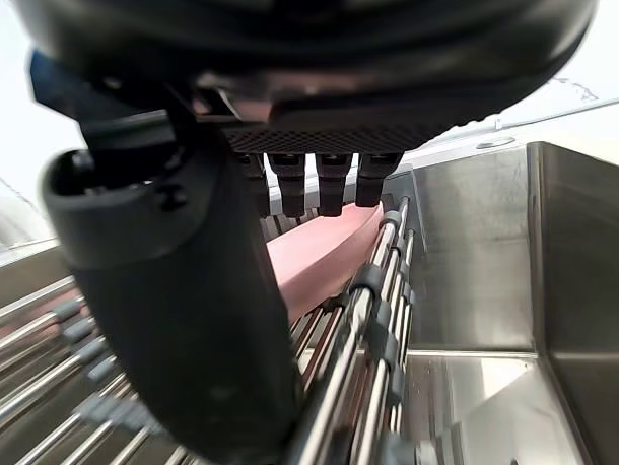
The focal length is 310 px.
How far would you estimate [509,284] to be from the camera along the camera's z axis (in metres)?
0.271

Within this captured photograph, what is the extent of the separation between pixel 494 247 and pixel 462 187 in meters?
0.059

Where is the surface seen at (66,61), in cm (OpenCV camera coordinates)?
(-3.6, -2.5, 4.6)

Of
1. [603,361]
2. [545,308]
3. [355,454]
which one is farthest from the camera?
[545,308]

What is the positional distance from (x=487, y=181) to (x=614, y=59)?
0.222 m

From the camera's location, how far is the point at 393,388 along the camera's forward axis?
98 millimetres

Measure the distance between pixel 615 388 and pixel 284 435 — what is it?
207mm

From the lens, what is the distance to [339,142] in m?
0.072

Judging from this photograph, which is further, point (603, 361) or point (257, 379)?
point (603, 361)

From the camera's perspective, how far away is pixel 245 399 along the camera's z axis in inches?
2.48

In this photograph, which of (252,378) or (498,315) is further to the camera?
(498,315)

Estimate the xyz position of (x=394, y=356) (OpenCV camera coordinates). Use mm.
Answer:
(28, 41, 102)

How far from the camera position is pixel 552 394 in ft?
0.829

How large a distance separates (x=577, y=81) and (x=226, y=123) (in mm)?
427

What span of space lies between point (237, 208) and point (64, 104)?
0.102 ft

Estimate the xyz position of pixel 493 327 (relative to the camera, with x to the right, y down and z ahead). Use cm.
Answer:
(17.4, 9.0, 29.1)

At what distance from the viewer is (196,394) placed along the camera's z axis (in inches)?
2.38

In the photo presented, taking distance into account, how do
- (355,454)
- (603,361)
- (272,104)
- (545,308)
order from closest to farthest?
(272,104) < (355,454) < (603,361) < (545,308)

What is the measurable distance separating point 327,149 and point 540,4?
4.6 cm

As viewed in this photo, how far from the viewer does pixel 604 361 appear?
17.8 centimetres

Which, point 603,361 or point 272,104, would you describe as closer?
point 272,104

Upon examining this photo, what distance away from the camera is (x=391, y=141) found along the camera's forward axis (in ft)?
0.234

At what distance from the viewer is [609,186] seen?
0.146 metres
